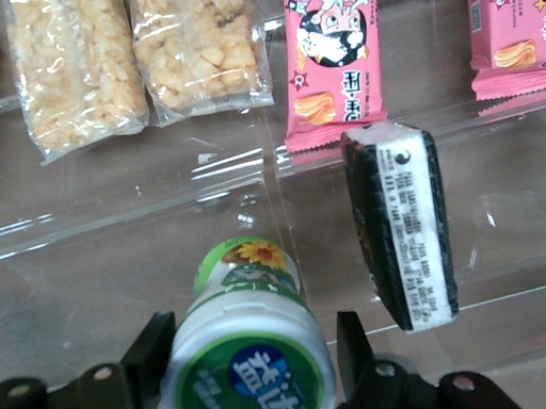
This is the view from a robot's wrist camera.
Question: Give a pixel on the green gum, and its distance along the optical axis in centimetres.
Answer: [249, 376], 12.4 cm

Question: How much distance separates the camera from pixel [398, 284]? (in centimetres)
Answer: 15.3

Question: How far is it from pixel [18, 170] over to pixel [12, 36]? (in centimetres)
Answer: 8.9

